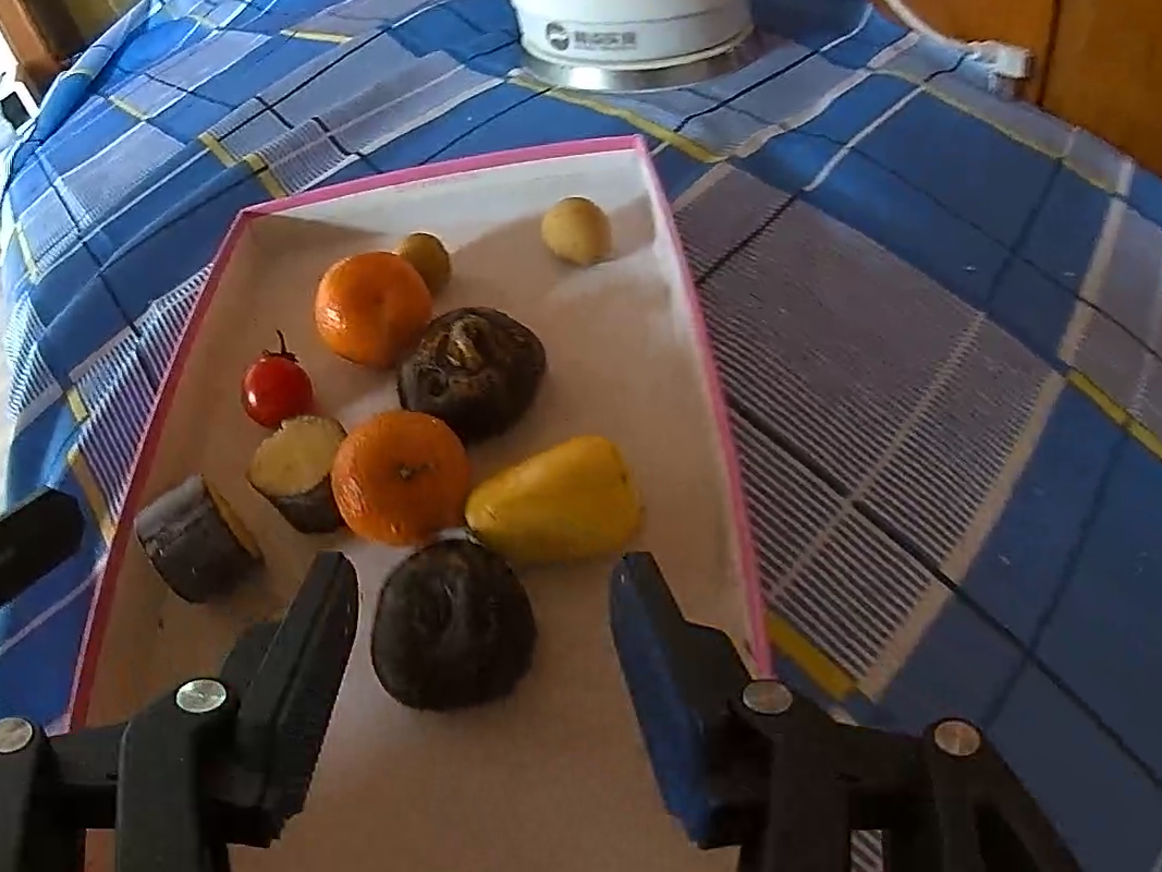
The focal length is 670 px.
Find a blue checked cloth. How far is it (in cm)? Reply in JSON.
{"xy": [1055, 451], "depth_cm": 16.7}
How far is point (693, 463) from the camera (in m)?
0.193
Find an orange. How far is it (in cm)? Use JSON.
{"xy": [402, 475], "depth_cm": 17.6}
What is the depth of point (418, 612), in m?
0.159
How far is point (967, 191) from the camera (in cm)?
24.3
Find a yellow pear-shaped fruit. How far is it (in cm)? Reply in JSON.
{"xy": [565, 505], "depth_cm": 16.8}
